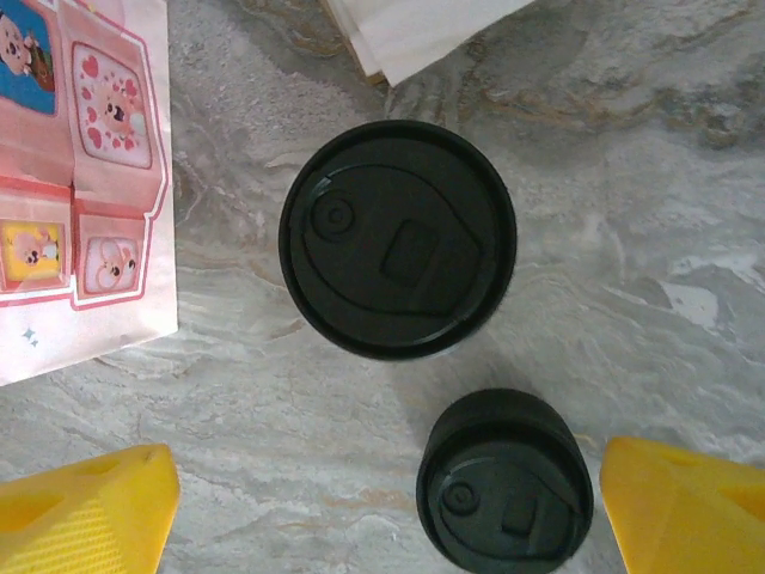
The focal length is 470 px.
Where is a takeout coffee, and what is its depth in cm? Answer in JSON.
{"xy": [396, 238], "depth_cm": 16.0}
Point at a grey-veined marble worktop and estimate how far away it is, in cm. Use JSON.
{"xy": [646, 217], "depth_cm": 26.0}
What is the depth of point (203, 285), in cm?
30.1
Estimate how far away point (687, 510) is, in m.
0.069
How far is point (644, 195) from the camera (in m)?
0.260
